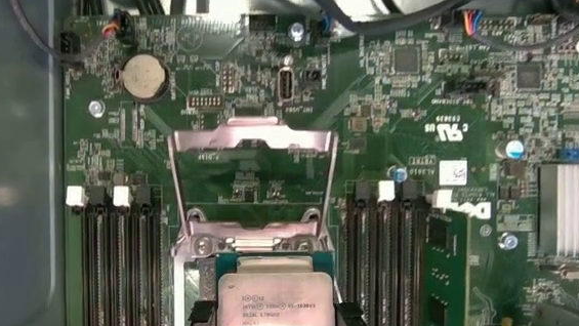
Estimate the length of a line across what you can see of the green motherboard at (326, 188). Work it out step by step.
True span: about 22.5 cm
Edges: (68, 186), (541, 190)
Span in pixels = sqrt((541 - 68)^2 + (190 - 186)^2) = 473 px
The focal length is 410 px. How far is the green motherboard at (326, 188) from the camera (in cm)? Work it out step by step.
Depth = focal length * true span / span in pixels = 410 * 22.5 / 473 = 19.5 cm
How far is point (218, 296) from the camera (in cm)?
15.0
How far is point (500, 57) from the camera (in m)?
0.191
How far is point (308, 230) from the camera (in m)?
0.189
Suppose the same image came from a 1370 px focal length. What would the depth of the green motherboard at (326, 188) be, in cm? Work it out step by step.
Depth = focal length * true span / span in pixels = 1370 * 22.5 / 473 = 65.2 cm
